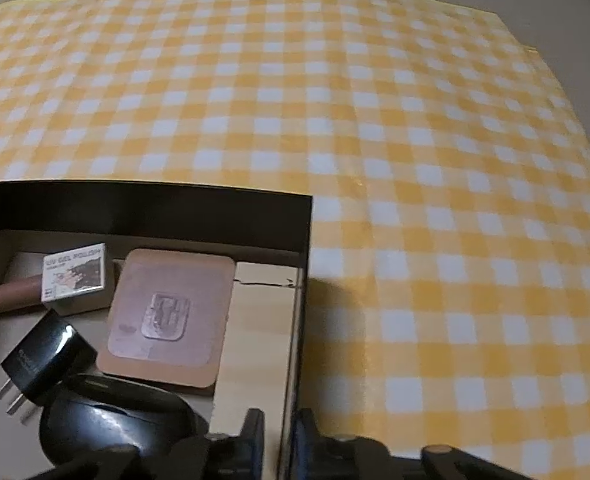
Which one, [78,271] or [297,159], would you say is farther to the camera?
[297,159]

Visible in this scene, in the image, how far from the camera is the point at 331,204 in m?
0.278

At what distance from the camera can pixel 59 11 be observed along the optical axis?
1.449 feet

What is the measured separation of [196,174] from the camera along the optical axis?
283 millimetres

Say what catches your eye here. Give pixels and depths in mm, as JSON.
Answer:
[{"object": "black plug adapter", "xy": [45, 355], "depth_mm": 183}, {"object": "rounded black case", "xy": [116, 422], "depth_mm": 161}, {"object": "checked yellow-and-white sheet", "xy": [391, 150], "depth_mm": 311}, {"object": "black box", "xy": [133, 208], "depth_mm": 212}]

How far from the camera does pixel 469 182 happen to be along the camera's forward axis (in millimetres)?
302

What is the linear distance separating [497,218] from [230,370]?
211 millimetres

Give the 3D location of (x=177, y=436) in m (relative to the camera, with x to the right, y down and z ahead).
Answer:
(-0.049, 0.080, 0.162)

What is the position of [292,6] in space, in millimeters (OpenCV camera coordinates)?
(-1, -256, 428)

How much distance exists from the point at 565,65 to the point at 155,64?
1.590 feet

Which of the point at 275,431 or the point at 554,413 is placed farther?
the point at 554,413

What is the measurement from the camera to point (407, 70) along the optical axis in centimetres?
37.4

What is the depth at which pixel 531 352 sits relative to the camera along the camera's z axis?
0.751 feet

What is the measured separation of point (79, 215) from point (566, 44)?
25.25 inches

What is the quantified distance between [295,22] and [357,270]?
0.954 feet

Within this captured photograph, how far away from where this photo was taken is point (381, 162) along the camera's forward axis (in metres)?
0.303

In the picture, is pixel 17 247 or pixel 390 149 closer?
pixel 17 247

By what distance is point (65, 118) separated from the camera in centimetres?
32.2
